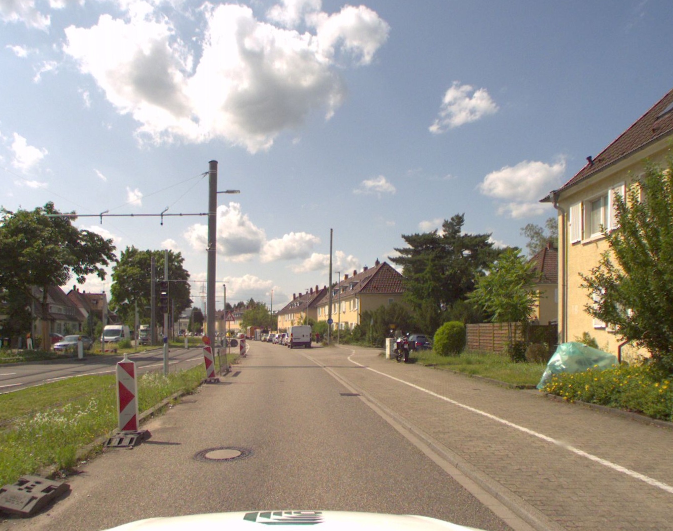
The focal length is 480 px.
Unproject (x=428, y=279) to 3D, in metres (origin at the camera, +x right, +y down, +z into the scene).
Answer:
(9.44, 1.65, 53.32)

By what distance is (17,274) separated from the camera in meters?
29.3

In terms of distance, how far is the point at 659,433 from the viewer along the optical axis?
7251mm

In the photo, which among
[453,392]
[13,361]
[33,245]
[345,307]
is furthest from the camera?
[345,307]

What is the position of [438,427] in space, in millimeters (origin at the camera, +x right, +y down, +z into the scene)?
(1541, 2484, 7444)

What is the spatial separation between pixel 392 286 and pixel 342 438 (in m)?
53.6

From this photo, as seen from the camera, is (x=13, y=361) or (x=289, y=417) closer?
(x=289, y=417)

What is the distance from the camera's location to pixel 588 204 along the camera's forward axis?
691 inches

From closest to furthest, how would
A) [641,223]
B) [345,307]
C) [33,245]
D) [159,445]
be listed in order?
[159,445], [641,223], [33,245], [345,307]

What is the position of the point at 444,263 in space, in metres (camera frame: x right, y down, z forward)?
(11.40, 0.06, 55.15)

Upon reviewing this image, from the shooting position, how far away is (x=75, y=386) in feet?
45.9

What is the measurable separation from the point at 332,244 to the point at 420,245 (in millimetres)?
13553

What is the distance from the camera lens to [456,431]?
23.4 feet

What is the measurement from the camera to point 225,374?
59.0ft

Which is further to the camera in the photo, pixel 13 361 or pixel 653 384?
pixel 13 361

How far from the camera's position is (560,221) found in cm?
1906

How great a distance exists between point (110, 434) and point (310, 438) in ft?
9.42

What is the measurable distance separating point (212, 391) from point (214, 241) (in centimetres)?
1194

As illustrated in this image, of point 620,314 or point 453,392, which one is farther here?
point 453,392

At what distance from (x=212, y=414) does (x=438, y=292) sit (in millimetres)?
46191

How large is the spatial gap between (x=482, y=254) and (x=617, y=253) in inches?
1777

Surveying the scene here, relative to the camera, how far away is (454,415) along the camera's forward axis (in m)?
8.59

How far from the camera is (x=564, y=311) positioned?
18295 mm
